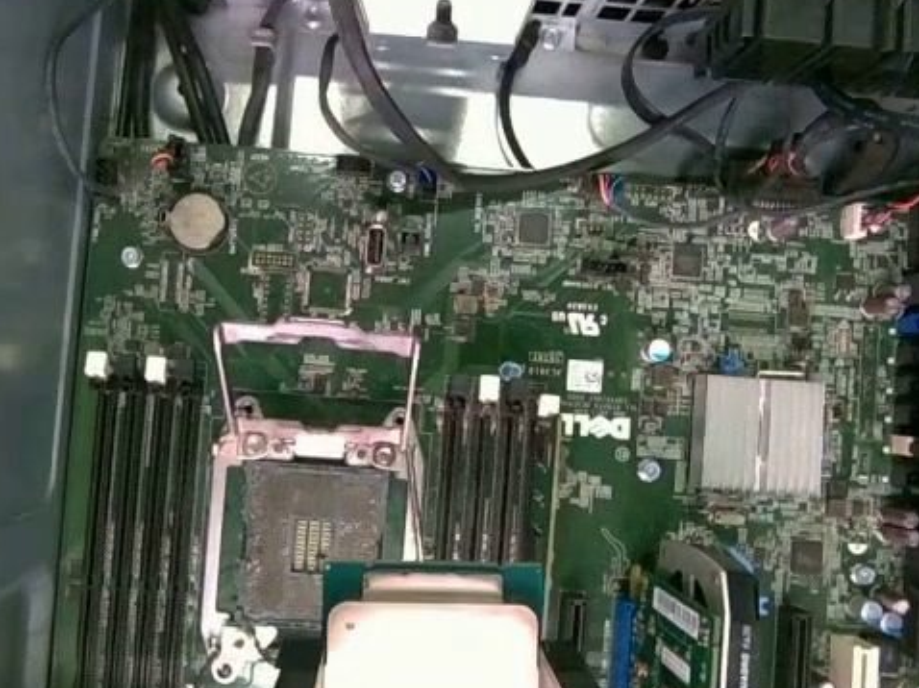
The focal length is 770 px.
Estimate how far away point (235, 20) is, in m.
0.299
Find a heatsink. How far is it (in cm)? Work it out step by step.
Pixel: (760, 433)
Edges: (694, 432), (824, 438)
Apparent span = sqrt((824 - 694)**2 + (438 - 432)**2) = 130 px
Actual span ~ 4.6 cm
Depth = focal length * actual span / apparent span = 770 * 4.6 / 130 = 27.2 cm
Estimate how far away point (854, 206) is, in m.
0.280
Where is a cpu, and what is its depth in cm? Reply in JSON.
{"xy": [429, 687], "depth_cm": 14.9}
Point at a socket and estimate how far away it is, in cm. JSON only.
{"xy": [304, 527], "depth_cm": 27.4}
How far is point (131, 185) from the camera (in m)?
0.279
